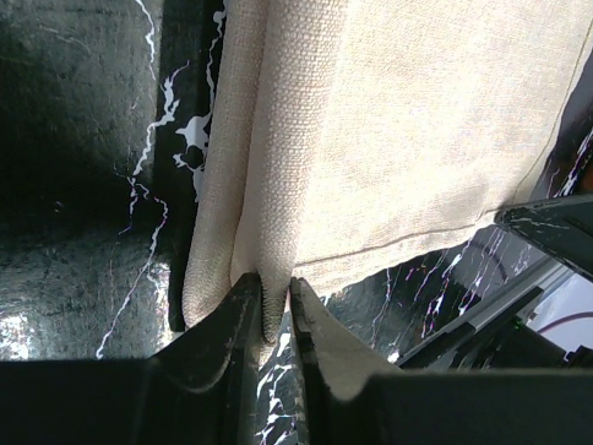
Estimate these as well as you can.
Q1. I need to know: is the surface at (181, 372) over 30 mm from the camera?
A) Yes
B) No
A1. A

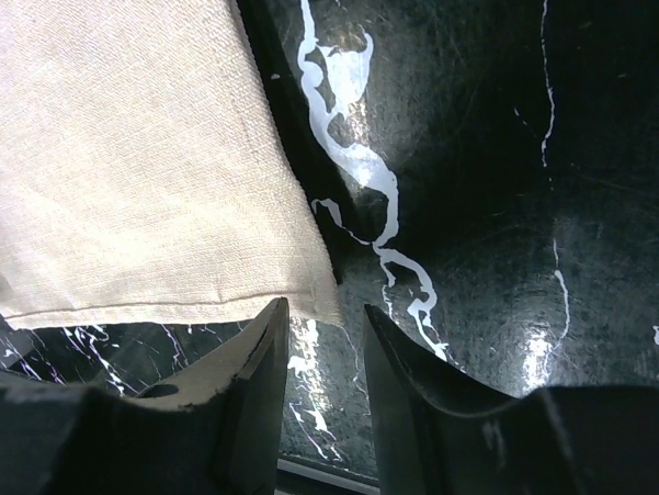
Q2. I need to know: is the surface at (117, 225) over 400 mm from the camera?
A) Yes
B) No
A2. B

